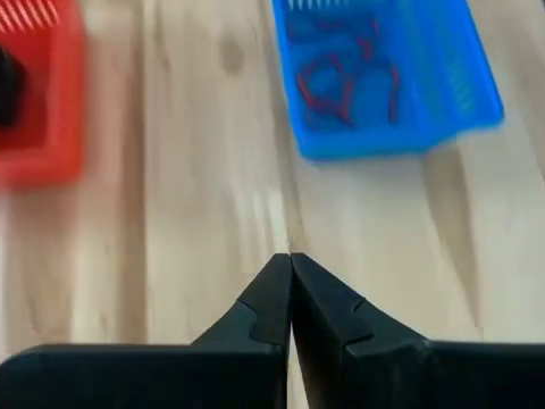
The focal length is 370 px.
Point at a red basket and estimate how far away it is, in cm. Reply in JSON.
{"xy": [38, 155], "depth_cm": 18.2}
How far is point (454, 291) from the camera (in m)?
0.222
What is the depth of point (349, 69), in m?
0.265
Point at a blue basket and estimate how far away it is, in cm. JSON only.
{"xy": [429, 43], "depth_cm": 24.3}
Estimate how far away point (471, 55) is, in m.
0.208
